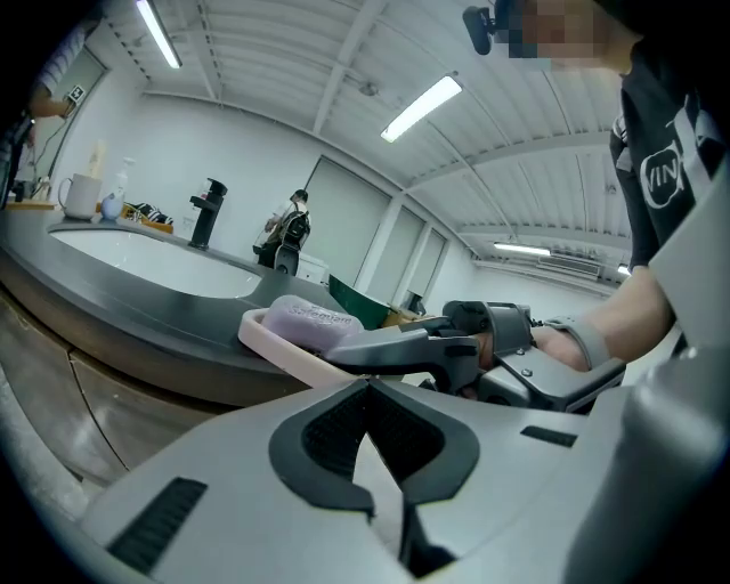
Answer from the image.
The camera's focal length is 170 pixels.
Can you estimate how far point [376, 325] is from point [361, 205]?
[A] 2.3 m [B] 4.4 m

[A]

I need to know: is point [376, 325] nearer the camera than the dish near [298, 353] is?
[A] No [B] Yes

[A]

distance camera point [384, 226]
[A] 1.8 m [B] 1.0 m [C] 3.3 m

[C]

